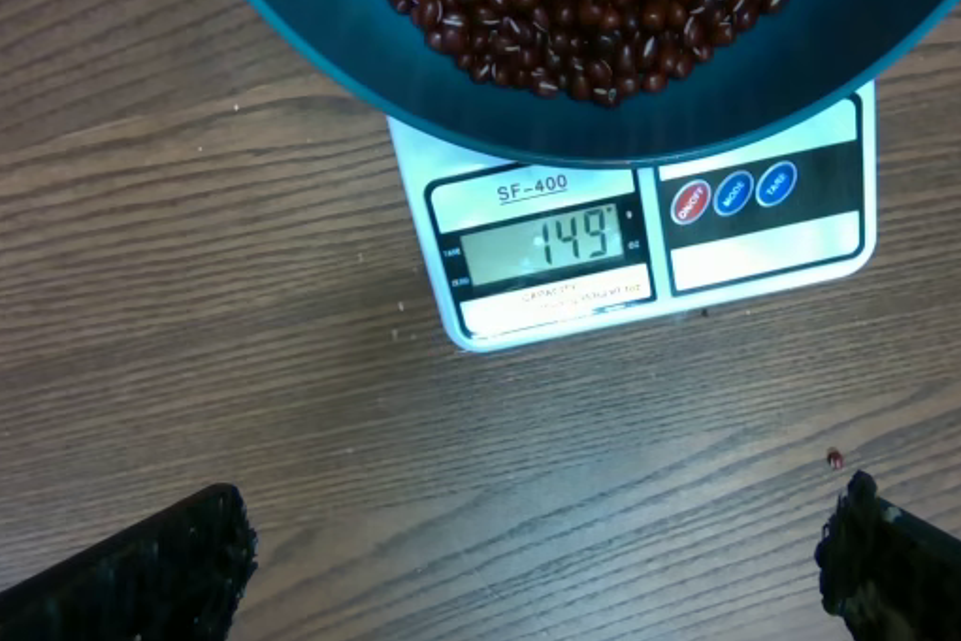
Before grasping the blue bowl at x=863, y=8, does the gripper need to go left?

no

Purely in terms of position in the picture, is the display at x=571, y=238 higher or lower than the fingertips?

higher

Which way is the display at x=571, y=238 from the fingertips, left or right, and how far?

right 0.7 cm

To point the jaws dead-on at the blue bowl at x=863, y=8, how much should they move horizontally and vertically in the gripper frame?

right 6.9 cm, up 7.2 cm

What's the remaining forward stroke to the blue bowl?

roughly 7.7 cm

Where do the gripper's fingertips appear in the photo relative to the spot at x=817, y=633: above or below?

above

